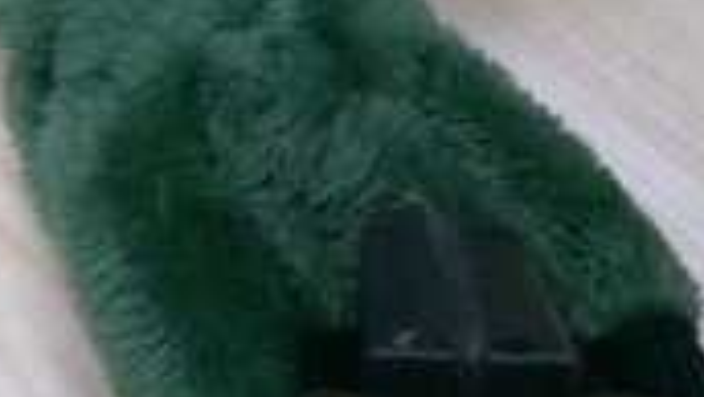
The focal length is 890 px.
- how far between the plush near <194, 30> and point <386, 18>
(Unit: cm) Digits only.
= 2.3
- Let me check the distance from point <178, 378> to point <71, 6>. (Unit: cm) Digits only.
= 5.3
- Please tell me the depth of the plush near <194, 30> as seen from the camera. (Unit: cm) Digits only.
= 10.7
